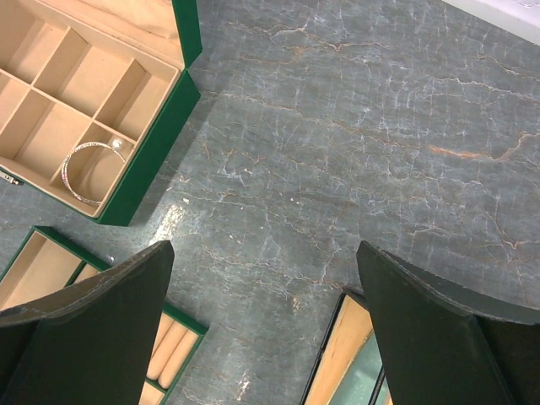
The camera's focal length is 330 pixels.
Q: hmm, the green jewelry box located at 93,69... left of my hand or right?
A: Left!
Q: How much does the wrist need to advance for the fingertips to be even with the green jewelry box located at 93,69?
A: 28.8 centimetres.
